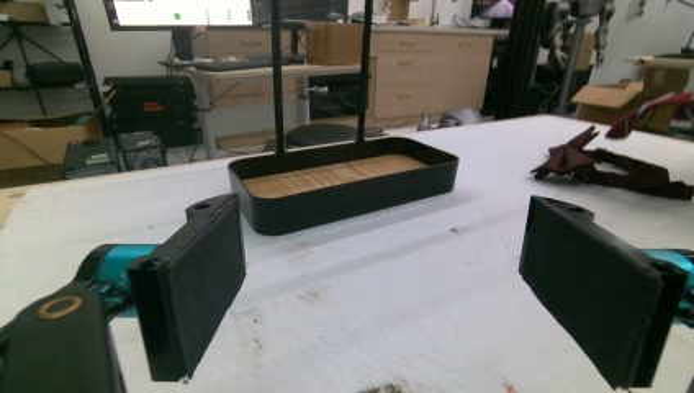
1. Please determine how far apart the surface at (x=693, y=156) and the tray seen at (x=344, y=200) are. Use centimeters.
Best guess: 48.4 centimetres.
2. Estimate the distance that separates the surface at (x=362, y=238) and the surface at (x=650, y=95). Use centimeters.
241.9 centimetres or so.
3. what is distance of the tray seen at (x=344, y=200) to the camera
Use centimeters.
Approximately 27.6 centimetres.
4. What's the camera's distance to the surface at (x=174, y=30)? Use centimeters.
The depth is 145.5 centimetres.
